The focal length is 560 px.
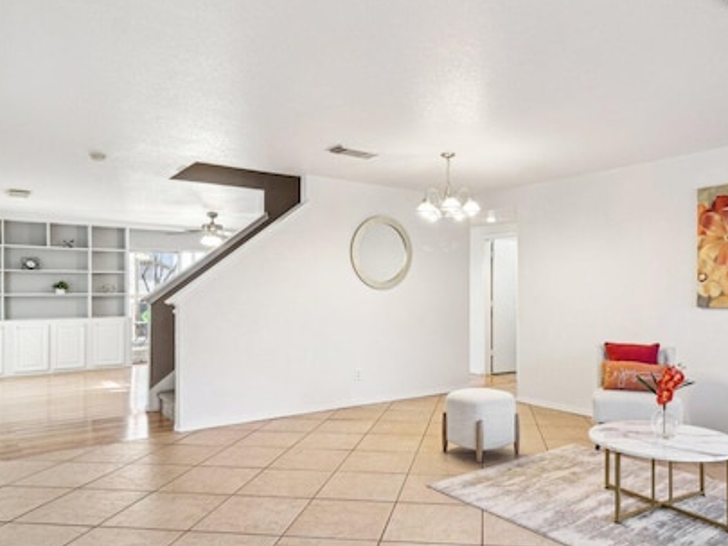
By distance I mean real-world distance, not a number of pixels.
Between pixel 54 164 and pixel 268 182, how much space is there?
1969mm

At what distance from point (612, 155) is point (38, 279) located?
8.67 metres

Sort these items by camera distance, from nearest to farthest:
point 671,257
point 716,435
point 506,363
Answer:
point 716,435 → point 671,257 → point 506,363

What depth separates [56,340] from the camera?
9.07 metres

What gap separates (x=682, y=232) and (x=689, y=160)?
0.62m

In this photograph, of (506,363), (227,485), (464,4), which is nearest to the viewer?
(464,4)

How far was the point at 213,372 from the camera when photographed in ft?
17.6

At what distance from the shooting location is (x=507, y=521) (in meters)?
2.92

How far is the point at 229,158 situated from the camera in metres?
5.31

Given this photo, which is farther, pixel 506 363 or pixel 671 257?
pixel 506 363

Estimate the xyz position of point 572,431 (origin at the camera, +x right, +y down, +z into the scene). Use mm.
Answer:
(1869, 1425, 4795)

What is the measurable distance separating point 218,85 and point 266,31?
2.72ft

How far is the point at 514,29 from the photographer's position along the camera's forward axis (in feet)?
8.54

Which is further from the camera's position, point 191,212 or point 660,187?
point 191,212

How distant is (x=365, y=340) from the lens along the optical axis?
6267mm

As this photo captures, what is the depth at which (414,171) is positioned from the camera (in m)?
5.58

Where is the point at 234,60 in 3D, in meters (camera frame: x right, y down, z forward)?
(-0.67, -1.11, 3.12)

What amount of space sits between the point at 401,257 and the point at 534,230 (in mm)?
1548

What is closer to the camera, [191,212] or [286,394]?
[286,394]

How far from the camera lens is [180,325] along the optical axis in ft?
17.2

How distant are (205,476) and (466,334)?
4027 millimetres

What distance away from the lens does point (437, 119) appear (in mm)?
3931

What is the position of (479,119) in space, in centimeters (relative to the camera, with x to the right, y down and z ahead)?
(81, -106, 390)
